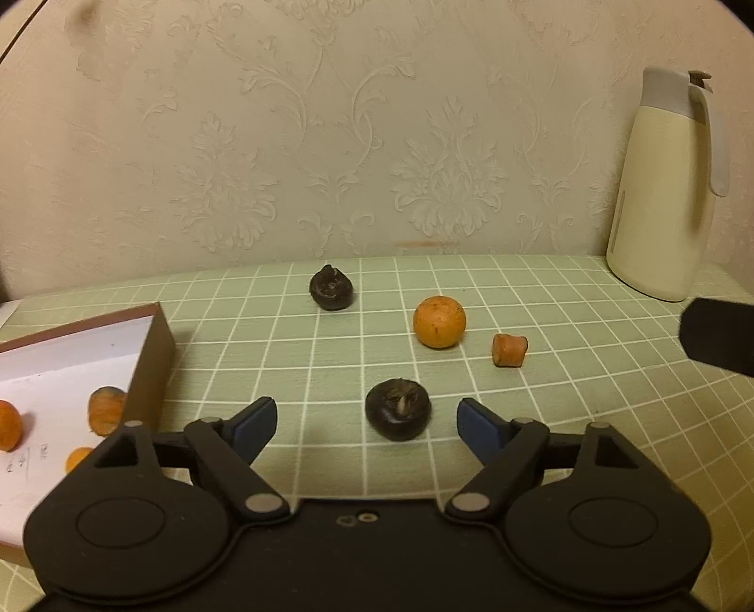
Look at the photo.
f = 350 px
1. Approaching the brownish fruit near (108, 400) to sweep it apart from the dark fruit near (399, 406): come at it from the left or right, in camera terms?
right
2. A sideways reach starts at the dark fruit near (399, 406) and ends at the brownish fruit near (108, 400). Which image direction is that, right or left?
left
